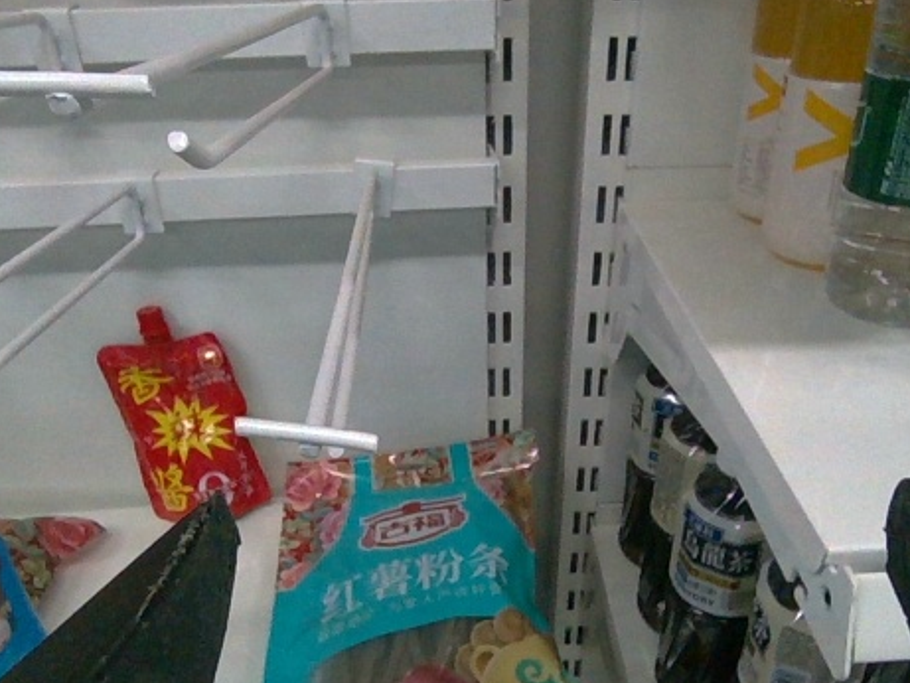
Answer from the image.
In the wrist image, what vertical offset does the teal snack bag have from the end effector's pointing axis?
Shift 306 mm down to line up.
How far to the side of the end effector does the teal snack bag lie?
Maybe 40 mm left.
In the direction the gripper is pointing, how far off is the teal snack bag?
About 226 mm, forward only.
